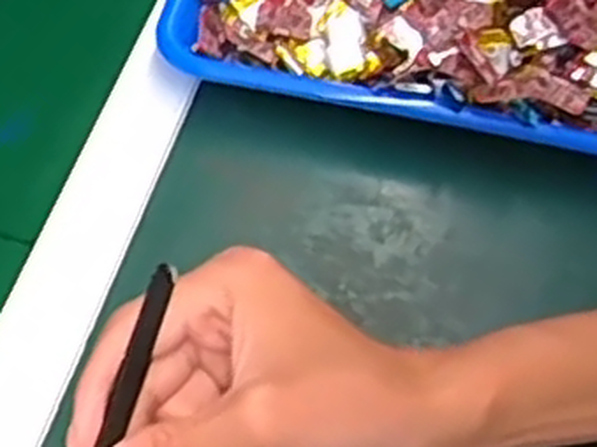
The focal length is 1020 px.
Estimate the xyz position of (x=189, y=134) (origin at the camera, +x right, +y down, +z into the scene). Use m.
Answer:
(-0.054, -0.044, 0.501)

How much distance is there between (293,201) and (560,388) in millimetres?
175

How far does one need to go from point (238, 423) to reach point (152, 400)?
1.94 inches

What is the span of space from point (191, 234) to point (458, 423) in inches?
6.95

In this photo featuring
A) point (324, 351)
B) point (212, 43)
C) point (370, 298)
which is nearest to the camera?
point (324, 351)

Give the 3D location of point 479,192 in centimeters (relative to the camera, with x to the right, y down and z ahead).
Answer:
(8.9, -1.5, 50.4)

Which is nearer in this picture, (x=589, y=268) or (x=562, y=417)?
(x=562, y=417)

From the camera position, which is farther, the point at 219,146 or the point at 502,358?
the point at 219,146

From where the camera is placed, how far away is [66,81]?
1.764ft

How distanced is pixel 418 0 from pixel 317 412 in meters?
0.269

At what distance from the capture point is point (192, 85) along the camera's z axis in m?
0.503

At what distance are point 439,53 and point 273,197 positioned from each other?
10.7 centimetres

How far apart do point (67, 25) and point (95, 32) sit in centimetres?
1.7

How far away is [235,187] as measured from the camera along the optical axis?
49.9 cm

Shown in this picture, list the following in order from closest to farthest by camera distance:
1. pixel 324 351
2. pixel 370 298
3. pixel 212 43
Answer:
pixel 324 351 < pixel 370 298 < pixel 212 43

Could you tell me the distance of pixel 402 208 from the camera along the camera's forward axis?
1.640 feet

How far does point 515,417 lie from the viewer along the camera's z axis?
1.219ft

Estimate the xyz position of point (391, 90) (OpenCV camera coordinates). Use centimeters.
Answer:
(4.6, -6.5, 50.2)

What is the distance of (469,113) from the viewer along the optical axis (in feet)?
1.633

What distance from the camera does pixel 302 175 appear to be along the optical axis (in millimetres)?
507

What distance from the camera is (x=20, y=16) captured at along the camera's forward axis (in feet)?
1.845

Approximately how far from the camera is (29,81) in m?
0.534
